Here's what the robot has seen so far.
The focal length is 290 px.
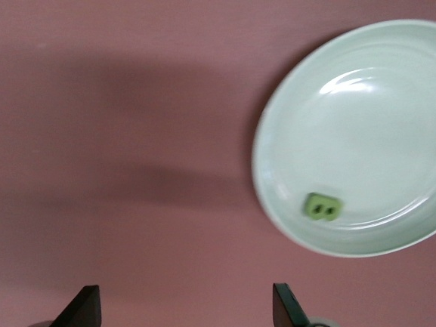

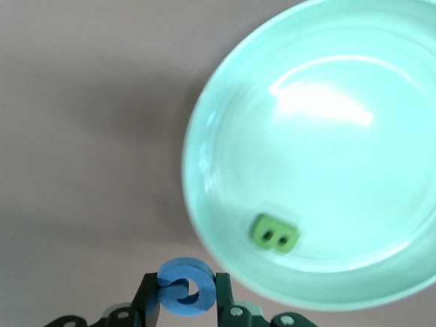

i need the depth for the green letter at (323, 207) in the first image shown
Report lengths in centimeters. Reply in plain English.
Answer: That's 27.0 centimetres.
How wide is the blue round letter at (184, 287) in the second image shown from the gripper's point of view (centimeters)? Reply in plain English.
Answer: Something like 2.8 centimetres.
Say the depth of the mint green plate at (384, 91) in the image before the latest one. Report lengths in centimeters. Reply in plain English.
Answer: The mint green plate at (384, 91) in the image before the latest one sits about 23.6 centimetres away.
